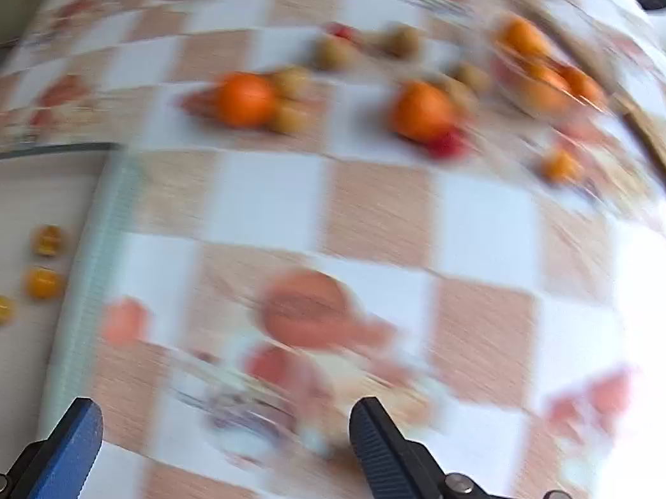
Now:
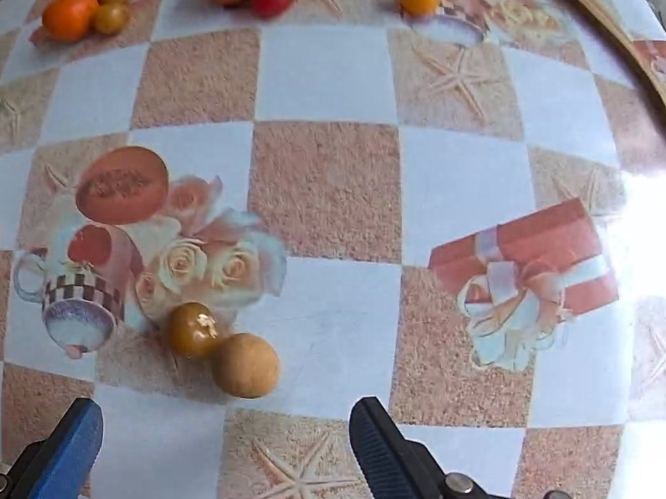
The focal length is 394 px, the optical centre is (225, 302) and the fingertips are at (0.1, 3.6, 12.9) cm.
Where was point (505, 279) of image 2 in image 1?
[590, 423]
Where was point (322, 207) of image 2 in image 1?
[479, 361]
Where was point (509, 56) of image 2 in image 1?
[616, 230]
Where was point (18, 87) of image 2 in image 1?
[167, 159]
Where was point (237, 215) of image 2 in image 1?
[414, 360]
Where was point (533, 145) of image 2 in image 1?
[624, 315]
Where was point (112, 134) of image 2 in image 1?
[293, 251]
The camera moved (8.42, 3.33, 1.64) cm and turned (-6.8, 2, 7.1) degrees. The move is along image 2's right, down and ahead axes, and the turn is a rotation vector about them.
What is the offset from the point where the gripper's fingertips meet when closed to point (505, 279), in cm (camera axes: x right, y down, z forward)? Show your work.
In image 1: (590, 423)
Lens distortion: too large to triangulate
Depth ≈ 13.2 cm
Right of the camera ≈ 11.6 cm
Down from the camera ≈ -0.9 cm
From the fingertips = (right, down, depth) - fingertips = (11.6, -0.9, 13.2) - (0.1, 3.6, 12.9) = (11.5, -4.5, 0.3) cm
Is that point where the fingertips would close? no
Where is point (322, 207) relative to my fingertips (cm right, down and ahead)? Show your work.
In image 1: (479, 361)
Lens distortion: too large to triangulate
Depth ≈ 15.6 cm
Right of the camera ≈ 4.0 cm
Down from the camera ≈ -3.9 cm
From the fingertips = (right, down, depth) - fingertips = (4.0, -3.9, 15.6) - (0.1, 3.6, 12.9) = (3.9, -7.5, 2.7) cm
Is that point where the fingertips would close? no
